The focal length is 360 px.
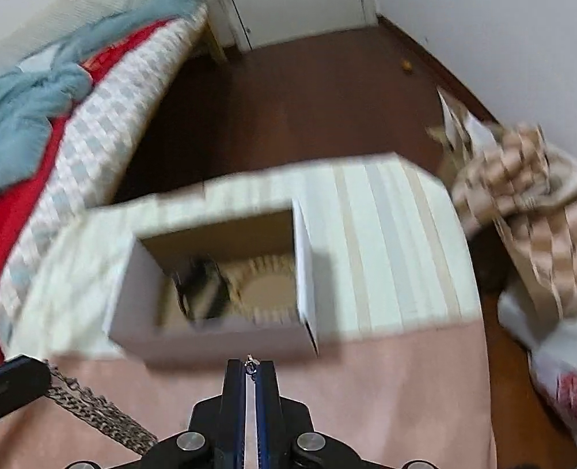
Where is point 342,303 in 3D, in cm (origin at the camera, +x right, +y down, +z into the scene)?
(5.1, 6.4, 32.4)

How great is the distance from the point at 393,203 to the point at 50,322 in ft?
1.494

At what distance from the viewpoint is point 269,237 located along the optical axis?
355 millimetres

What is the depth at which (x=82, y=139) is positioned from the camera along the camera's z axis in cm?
69.8

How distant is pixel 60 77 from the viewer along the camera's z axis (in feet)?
2.702

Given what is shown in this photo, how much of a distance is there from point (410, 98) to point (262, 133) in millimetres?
642

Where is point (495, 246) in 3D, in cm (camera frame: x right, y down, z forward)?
(42.1, 1.1, 63.3)

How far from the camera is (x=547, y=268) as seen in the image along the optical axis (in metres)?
0.528

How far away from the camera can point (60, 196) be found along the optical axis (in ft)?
1.885

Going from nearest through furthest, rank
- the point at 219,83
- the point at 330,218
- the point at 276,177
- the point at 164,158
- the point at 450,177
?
the point at 330,218, the point at 276,177, the point at 450,177, the point at 164,158, the point at 219,83

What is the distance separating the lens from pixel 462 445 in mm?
218

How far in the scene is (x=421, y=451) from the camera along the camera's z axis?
223 mm

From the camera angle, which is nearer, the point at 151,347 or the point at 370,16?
the point at 151,347

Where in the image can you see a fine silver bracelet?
(250, 365)

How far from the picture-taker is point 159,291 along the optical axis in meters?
0.368

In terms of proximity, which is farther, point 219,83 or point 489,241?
point 219,83

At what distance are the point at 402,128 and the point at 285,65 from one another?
0.907 m

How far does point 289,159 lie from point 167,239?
939mm
